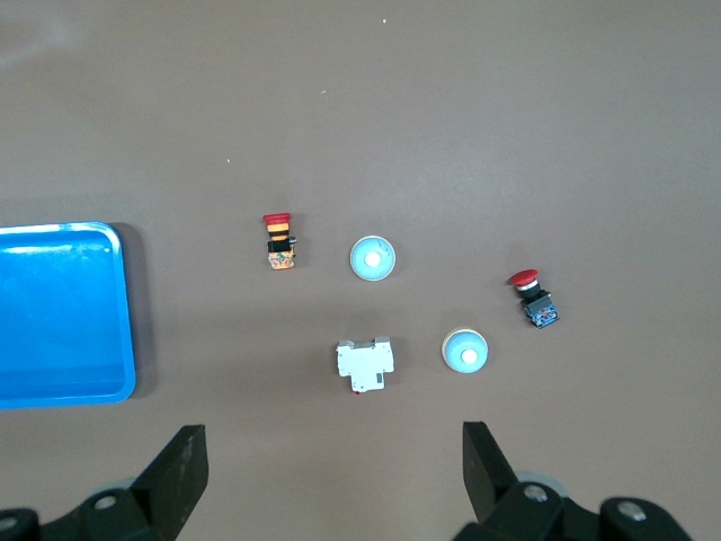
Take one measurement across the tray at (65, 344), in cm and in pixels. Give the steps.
Physical size ≈ 26.3 cm
Edge pixels: (58, 225), (68, 405)
Size in pixels = √((68 − 58)² + (405 − 225)²) = 180 px
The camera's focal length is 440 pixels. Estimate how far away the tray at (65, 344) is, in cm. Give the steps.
Depth = focal length × physical size / size in pixels = 440 × 26.3 / 180 = 64.3 cm
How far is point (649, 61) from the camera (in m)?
0.595
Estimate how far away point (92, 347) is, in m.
0.648
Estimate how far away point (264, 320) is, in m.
0.644
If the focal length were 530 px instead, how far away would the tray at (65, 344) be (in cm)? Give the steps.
Depth = focal length × physical size / size in pixels = 530 × 26.3 / 180 = 77.4 cm
